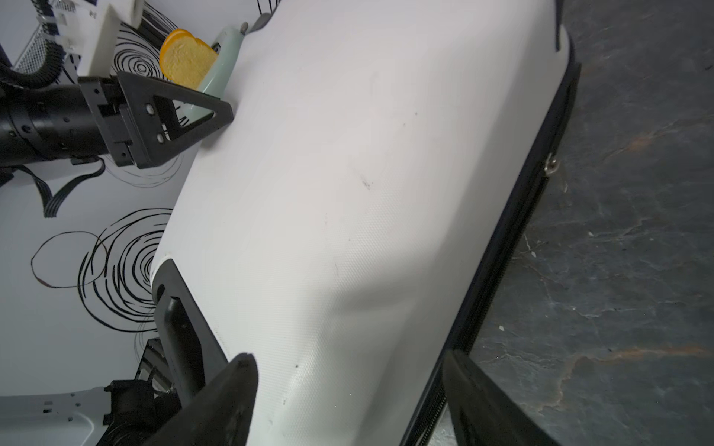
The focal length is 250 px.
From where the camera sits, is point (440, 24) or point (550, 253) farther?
point (550, 253)

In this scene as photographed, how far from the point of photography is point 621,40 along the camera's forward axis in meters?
0.271

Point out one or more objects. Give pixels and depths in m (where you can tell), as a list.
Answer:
- black zipper band (513, 239)
- shell (367, 173): 0.127 m

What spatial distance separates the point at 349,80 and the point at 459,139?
75 mm

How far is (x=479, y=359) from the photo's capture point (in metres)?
0.257

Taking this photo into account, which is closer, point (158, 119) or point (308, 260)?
point (308, 260)

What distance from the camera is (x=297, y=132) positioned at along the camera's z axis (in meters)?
0.168

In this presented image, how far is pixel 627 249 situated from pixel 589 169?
3.14 inches

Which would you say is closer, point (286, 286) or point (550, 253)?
point (286, 286)

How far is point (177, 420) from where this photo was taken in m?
0.064

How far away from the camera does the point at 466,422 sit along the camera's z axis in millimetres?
82

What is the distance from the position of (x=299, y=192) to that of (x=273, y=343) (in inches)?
3.14

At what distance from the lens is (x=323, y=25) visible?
186mm

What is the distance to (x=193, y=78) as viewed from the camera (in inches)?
21.96

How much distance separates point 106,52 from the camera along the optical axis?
200 millimetres

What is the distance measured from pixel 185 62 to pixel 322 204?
61.0cm

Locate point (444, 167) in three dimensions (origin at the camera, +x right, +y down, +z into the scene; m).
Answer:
(0.044, -0.024, 0.117)

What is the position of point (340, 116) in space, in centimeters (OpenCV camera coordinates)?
(-0.6, -5.8, 14.7)
